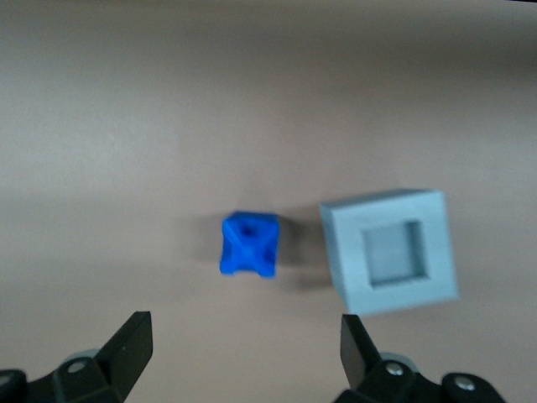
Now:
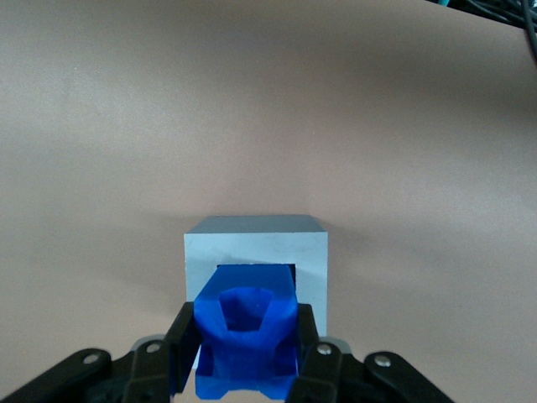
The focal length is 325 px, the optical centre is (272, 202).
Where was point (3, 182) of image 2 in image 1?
[145, 202]
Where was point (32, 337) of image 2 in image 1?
[183, 326]
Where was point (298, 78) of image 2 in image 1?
[366, 79]
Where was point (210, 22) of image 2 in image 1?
[289, 47]
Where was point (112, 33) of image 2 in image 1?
[215, 69]
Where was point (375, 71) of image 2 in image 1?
[427, 62]
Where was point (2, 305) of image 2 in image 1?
[157, 303]
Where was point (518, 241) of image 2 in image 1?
out of view
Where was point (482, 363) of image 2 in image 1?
out of view
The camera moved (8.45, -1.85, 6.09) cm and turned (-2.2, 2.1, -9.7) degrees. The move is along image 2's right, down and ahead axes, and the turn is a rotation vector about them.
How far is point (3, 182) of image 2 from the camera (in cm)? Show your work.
In image 1: (145, 202)
Lens distortion: small
Corrected for the turn = (145, 202) rotated by (2.2, -2.1, 9.7) degrees = (134, 167)
Parallax in x = 134 − 3 = 131 px
Pixels from centre = 134 − 272 = -138 px
Depth = (focal length × move right − pixels from centre × move ahead) / parallax = (325 × 8.45 − (-138) × 6.09) / 131 = (2746.25 − (-840.42)) / 131 = 3586.67 / 131 = 27.4 cm
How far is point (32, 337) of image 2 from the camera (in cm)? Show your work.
In image 1: (183, 326)
Lens distortion: small
Corrected for the turn = (183, 326) rotated by (2.2, -2.1, 9.7) degrees = (153, 296)
Parallax in x = 153 − 32 = 121 px
Pixels from centre = 153 − 272 = -119 px
Depth = (focal length × move right − pixels from centre × move ahead) / parallax = (325 × 8.45 − (-119) × 6.09) / 121 = (2746.25 − (-724.71)) / 121 = 3470.96 / 121 = 28.7 cm
